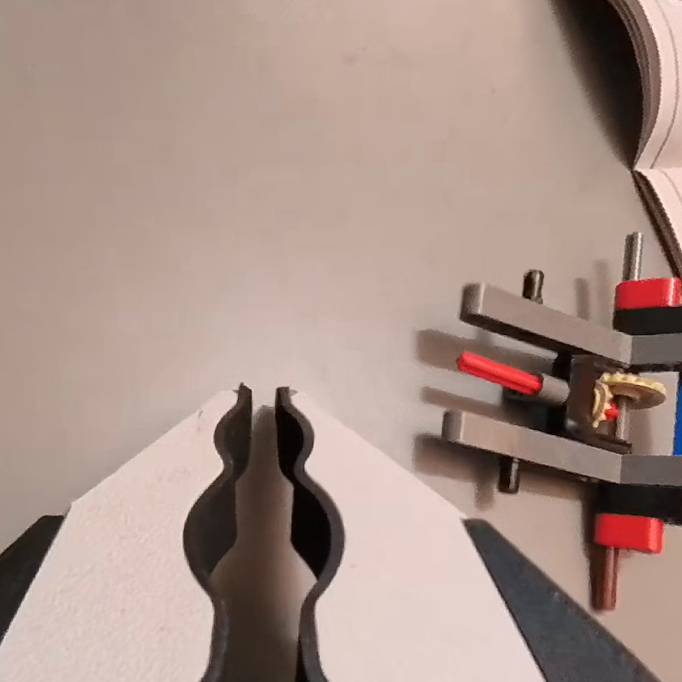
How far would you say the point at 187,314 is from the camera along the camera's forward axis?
160mm

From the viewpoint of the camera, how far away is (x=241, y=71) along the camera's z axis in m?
0.198

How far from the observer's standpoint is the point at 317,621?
7.4cm

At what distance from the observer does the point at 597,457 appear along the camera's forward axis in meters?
0.172

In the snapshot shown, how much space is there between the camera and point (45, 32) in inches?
7.07

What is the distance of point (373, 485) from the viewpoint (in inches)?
3.93

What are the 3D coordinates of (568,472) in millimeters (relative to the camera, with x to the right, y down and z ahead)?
(56, 35, 169)

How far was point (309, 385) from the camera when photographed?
0.164 metres

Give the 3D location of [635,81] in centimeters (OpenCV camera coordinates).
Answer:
(9.9, -8.5, 26.1)

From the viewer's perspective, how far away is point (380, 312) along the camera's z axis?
0.181 metres

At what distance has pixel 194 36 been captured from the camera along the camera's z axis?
197mm
